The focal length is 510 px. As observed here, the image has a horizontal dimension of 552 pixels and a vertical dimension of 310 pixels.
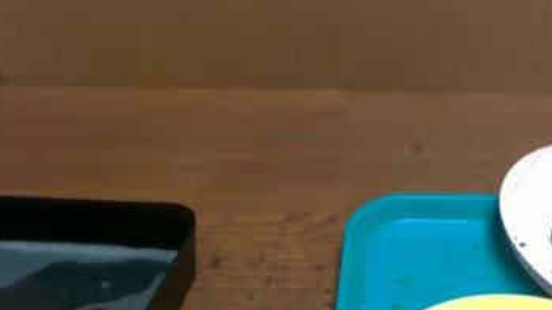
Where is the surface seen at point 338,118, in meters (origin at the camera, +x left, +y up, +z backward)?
(-0.069, 0.039, -0.546)

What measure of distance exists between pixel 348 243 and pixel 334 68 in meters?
0.30

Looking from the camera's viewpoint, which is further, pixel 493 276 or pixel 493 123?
pixel 493 123

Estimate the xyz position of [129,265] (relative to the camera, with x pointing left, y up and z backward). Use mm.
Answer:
(97, -75, -369)

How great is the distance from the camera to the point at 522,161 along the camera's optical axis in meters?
0.36

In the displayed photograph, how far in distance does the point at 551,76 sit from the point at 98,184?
0.49 metres

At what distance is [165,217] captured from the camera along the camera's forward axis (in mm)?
361

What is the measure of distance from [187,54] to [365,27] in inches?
8.35

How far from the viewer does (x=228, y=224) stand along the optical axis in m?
0.41

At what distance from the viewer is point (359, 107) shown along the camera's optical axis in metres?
0.56

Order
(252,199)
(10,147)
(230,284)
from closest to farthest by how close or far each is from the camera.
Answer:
(230,284) → (252,199) → (10,147)

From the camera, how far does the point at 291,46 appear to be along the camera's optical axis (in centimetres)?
59.7

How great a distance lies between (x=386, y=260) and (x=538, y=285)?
10.1 cm

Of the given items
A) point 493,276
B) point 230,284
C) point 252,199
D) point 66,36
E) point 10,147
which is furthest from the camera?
point 66,36

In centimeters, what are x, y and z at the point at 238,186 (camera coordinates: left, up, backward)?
(3.0, -2.7, -45.2)

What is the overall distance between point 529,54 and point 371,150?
0.768 ft

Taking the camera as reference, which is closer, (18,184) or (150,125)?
(18,184)

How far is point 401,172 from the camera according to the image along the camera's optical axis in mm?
442

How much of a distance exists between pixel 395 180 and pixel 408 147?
0.06m

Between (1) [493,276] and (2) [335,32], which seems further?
(2) [335,32]

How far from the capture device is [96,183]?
1.567 feet

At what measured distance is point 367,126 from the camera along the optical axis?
0.52 meters

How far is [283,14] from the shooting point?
579 millimetres
